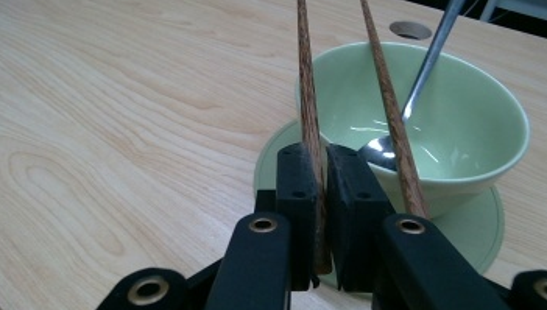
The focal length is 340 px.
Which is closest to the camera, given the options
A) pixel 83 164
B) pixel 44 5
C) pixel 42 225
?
pixel 42 225

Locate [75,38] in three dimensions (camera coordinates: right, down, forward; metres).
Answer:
(-0.209, -0.124, 0.369)

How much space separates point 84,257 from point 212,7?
0.345 metres

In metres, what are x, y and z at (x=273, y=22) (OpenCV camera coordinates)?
(0.001, -0.156, 0.402)

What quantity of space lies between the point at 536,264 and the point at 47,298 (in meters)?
0.263

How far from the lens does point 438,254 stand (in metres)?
0.061

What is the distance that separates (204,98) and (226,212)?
4.80 inches

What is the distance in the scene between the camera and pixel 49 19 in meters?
0.400

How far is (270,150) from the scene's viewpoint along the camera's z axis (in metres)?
0.242

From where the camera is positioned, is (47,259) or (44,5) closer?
(47,259)

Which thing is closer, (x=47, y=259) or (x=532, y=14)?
(x=47, y=259)

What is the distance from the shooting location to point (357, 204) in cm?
7.4

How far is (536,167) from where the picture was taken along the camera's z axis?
0.778ft

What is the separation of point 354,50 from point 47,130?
0.232 m

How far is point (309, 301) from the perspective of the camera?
0.555 feet

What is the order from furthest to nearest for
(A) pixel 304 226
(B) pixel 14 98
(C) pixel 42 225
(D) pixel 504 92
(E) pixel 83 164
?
1. (B) pixel 14 98
2. (E) pixel 83 164
3. (C) pixel 42 225
4. (D) pixel 504 92
5. (A) pixel 304 226

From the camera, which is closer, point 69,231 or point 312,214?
point 312,214

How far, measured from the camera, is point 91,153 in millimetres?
246

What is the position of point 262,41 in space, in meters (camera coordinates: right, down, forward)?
(-0.011, -0.122, 0.368)

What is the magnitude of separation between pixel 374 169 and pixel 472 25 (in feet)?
1.254

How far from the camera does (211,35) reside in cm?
37.7

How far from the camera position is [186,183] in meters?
0.226

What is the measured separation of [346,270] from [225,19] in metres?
0.384
